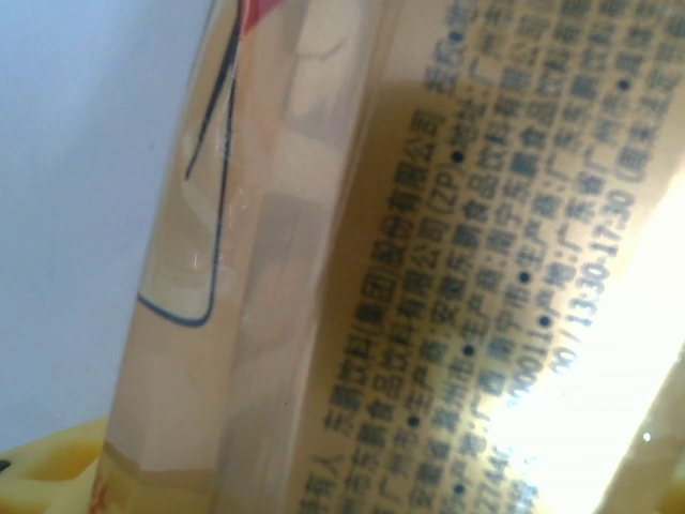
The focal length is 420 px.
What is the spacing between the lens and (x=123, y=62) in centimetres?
9.1

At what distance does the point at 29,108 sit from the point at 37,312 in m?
0.044

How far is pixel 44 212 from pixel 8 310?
23mm

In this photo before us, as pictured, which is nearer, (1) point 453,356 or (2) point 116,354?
(1) point 453,356

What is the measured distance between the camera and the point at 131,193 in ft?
0.300

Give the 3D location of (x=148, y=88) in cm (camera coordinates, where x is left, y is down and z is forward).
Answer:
(4.3, -3.7, 9.1)

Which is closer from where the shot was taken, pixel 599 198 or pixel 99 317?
pixel 599 198

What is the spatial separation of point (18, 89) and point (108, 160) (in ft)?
0.079

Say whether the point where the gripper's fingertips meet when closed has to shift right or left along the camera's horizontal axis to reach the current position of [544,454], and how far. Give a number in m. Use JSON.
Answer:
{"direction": "right", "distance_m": 0.021}

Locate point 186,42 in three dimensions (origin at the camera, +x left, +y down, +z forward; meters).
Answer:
(0.034, -0.047, 0.091)

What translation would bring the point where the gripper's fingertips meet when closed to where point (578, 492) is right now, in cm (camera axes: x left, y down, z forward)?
(-2.5, -0.8, -4.6)

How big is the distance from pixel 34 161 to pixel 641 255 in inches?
4.36

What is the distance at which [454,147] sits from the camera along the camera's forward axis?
0.156 feet

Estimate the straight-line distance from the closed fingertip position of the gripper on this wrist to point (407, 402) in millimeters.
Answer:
48

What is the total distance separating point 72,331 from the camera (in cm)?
9.1

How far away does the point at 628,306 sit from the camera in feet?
0.149

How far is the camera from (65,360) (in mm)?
91

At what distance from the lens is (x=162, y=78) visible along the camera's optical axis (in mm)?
91

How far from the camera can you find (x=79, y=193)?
9.1 centimetres

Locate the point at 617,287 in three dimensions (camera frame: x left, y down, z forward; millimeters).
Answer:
(-30, 3, 45)

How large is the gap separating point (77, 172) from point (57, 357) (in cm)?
4.1

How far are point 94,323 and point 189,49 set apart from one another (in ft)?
0.209

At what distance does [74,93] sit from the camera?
9.0cm

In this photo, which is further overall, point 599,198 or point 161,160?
point 161,160
